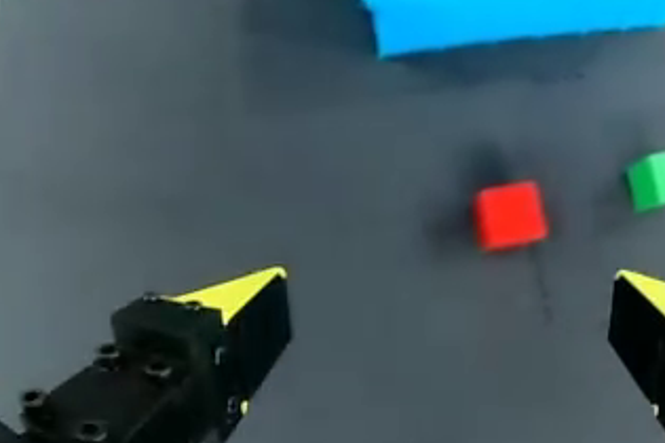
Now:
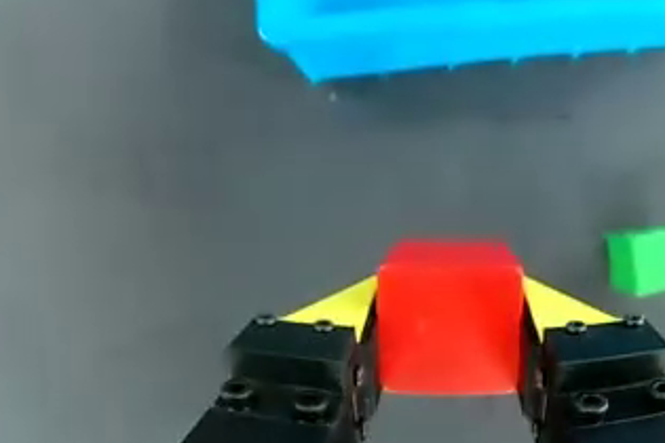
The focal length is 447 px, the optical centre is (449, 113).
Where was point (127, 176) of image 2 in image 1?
[203, 145]
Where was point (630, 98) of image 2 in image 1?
[628, 62]
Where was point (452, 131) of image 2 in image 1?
[496, 90]
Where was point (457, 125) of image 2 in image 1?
[499, 85]
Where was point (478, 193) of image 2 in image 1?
[521, 136]
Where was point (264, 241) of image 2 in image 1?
[344, 188]
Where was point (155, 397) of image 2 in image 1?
hidden
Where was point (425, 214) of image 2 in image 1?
[481, 154]
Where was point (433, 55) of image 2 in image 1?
[480, 29]
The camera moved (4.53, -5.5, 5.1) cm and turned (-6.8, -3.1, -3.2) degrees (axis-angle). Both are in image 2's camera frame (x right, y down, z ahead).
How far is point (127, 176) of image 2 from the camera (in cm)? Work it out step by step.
In image 1: (203, 145)
Lens distortion: too large to triangulate
Depth: about 20.8 cm
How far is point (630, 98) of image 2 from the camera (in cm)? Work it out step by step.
In image 1: (628, 62)
Lens distortion: too large to triangulate
Depth: about 23.5 cm
